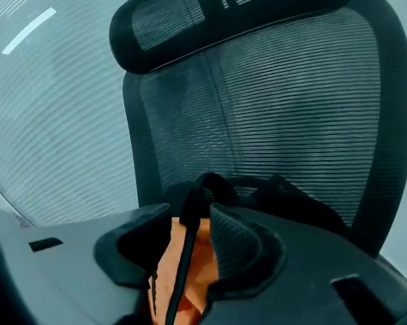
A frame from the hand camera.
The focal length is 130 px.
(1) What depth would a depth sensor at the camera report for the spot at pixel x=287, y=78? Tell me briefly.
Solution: The spot at pixel x=287, y=78 sits 11.9 cm from the camera.
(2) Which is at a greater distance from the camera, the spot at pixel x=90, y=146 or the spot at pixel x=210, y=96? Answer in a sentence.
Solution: Comparing how far the spot at pixel x=90, y=146 and the spot at pixel x=210, y=96 are from the camera, the farther is the spot at pixel x=90, y=146.
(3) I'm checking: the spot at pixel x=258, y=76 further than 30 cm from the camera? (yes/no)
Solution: No
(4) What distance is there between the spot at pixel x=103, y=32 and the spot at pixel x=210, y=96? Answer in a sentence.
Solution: The real-world distance between the spot at pixel x=103, y=32 and the spot at pixel x=210, y=96 is approximately 37.5 cm.
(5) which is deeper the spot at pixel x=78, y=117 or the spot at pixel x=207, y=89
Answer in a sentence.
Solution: Looking at the spot at pixel x=78, y=117 and the spot at pixel x=207, y=89, the one further back is the spot at pixel x=78, y=117.
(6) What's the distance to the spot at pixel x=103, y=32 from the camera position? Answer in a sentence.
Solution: The camera's distance to the spot at pixel x=103, y=32 comes out to 17.9 cm.
